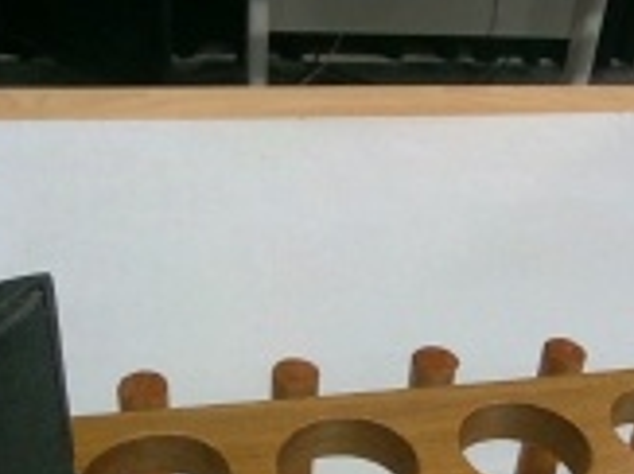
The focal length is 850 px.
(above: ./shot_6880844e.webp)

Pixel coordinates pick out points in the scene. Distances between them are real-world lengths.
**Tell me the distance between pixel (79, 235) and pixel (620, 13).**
233 cm

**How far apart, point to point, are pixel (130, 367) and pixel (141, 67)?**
155 cm

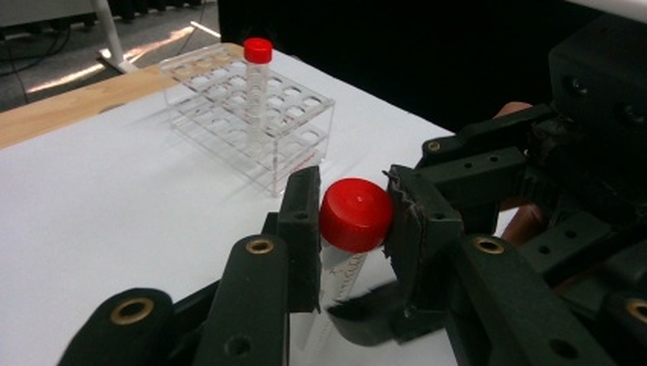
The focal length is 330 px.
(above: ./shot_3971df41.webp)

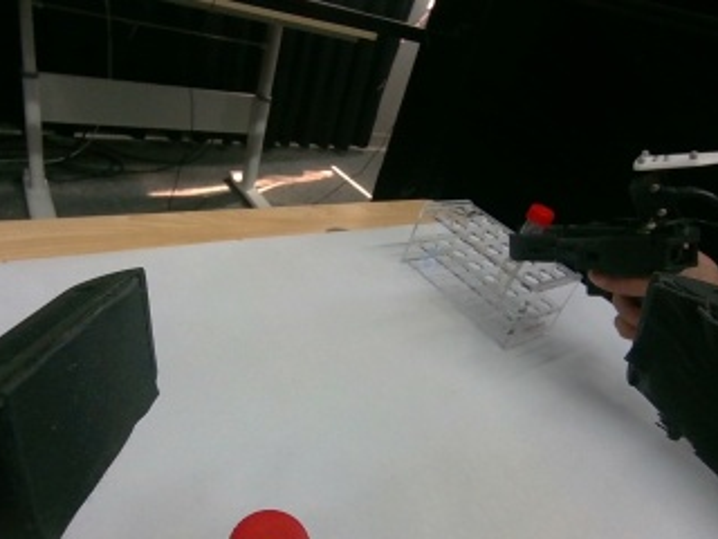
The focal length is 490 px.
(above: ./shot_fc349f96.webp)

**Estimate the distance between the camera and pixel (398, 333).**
44 cm

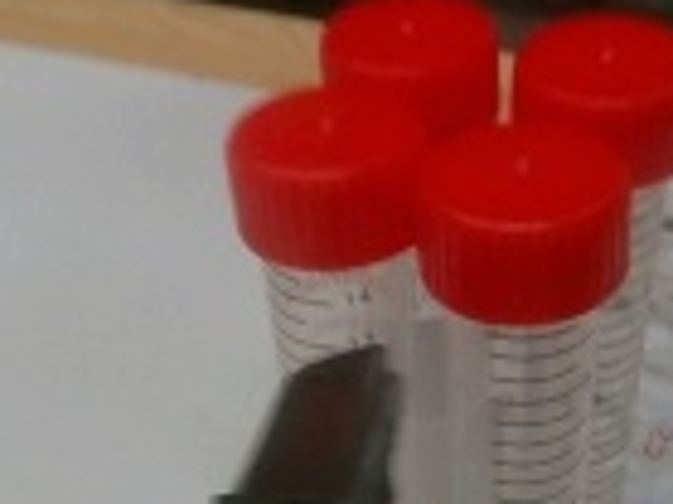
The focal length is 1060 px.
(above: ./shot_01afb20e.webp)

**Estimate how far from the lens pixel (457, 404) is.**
9 cm

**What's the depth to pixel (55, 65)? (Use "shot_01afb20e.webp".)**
43 cm

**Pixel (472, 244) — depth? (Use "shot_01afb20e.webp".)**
10 cm

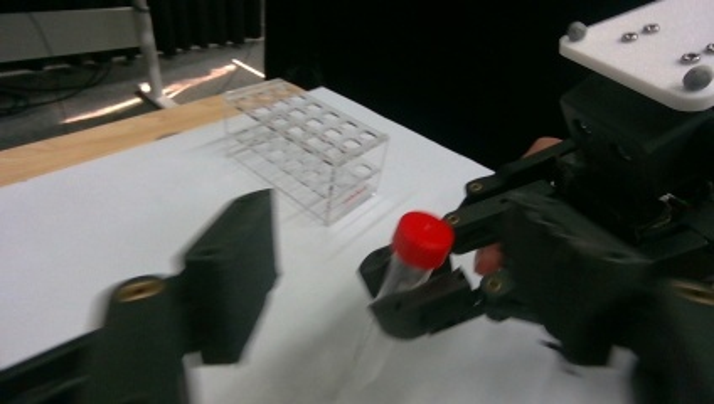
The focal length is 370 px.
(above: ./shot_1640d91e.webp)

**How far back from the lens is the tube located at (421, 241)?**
13 cm

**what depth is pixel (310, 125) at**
36 cm

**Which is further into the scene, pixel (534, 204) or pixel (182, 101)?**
Pixel (182, 101)

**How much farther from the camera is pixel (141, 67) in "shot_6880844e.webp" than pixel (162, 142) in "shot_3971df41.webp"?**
142 cm

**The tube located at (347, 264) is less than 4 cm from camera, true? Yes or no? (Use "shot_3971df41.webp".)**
No

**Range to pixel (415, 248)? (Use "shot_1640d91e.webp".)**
13 cm

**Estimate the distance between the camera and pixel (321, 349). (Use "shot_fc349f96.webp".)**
39 cm

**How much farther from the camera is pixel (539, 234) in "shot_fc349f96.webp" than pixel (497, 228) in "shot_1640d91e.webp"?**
26 cm

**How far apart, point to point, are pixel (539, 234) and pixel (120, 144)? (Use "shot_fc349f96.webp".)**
204 cm

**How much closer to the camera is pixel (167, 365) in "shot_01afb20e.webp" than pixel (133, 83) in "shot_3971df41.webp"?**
17 cm

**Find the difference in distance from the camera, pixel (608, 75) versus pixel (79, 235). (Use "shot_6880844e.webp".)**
207 cm

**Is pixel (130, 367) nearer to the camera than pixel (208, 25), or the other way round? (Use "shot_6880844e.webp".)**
Pixel (130, 367)

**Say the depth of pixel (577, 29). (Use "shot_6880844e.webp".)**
188 cm

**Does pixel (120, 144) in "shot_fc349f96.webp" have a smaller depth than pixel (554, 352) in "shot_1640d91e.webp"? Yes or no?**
No

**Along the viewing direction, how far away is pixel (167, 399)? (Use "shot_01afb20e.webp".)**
27 cm

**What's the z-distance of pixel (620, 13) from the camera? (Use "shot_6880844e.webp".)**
238 cm

